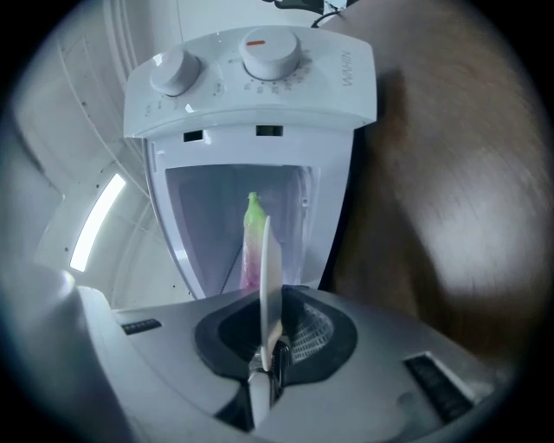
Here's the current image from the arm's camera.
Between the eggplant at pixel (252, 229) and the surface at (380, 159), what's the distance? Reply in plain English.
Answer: Somewhere around 14.0 cm.
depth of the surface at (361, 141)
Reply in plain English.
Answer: The surface at (361, 141) sits about 11.6 cm away.
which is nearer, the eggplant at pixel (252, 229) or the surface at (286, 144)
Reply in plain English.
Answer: The surface at (286, 144).
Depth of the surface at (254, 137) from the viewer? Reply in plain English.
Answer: Around 10.7 cm.
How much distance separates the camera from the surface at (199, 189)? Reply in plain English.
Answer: 19.7 cm from the camera.
